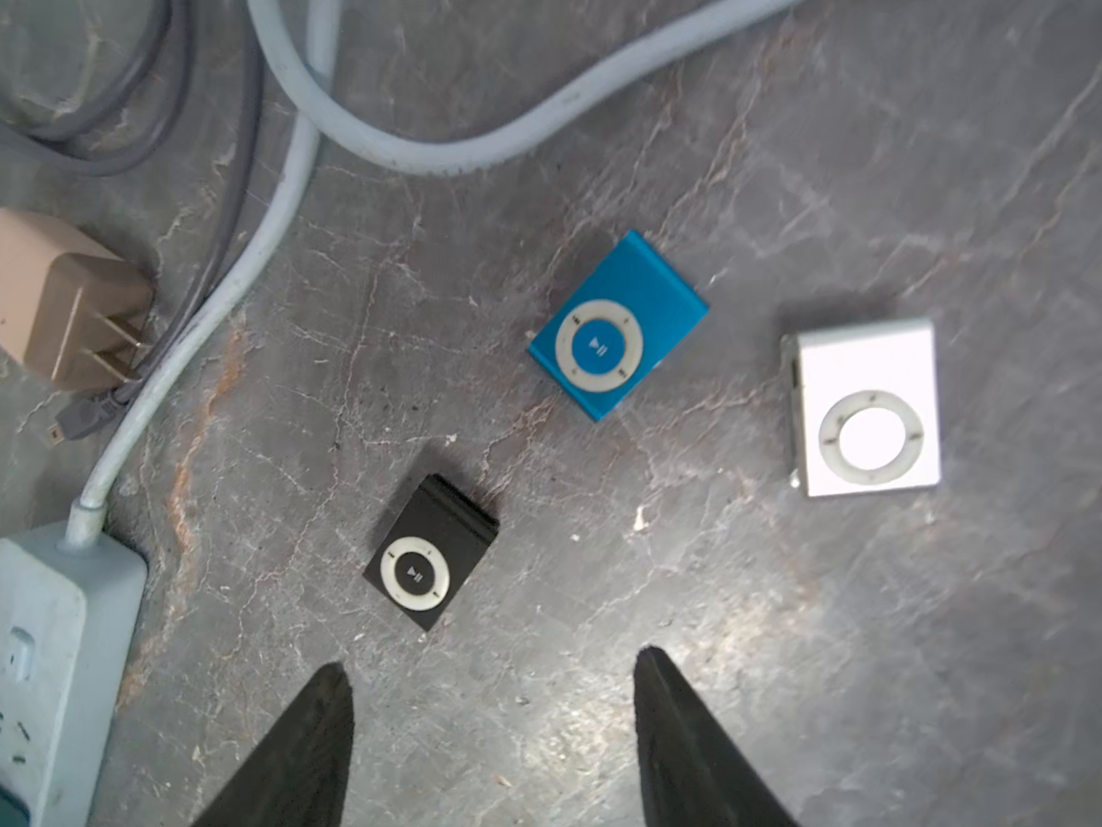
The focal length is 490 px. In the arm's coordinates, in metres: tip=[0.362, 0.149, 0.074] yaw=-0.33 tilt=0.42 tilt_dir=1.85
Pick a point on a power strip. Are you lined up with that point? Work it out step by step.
Power strip: pixel (62, 601)
Going straight down, the gripper lands at: (538, 569)
Error right in the image ~ -0.162 m
Error up in the image ~ -0.018 m
Image right, in the arm's axes = (cos(yaw), sin(yaw)) = (cos(-0.33), sin(-0.33)) = (0.946, -0.324)
Image up, in the arm's axes = (-sin(yaw), cos(yaw)) = (0.324, 0.946)
Move = error right * image right + error up * image up = -0.162 * (0.946, -0.324) + (-0.018) * (0.324, 0.946) = (-0.159, 0.035) m
Target = tip + move = (0.362, 0.149) + (-0.159, 0.035) = (0.203, 0.184) m
Length of the move = sqrt((-0.159)**2 + 0.035**2) = 0.163 m
Lined up (within 0.02 m)? 0.163 >= 0.02, so no
